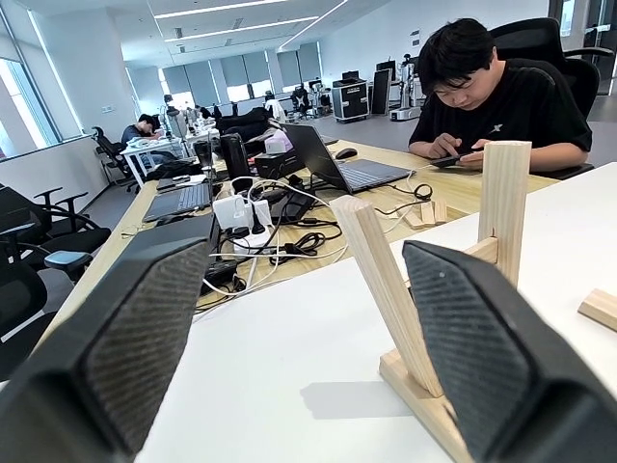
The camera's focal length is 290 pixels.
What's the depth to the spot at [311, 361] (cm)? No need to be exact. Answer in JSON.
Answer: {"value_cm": 37}
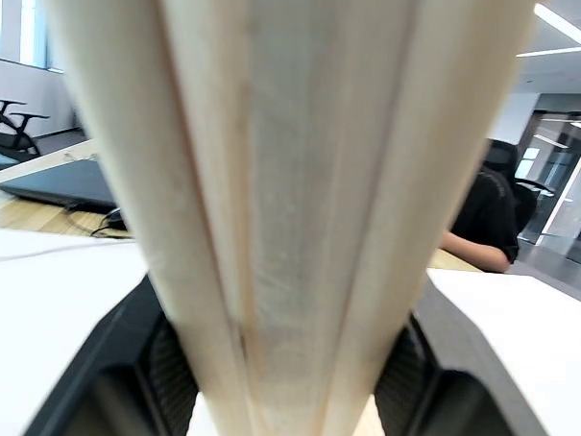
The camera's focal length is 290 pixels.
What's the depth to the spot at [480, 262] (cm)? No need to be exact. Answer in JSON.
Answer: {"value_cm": 88}
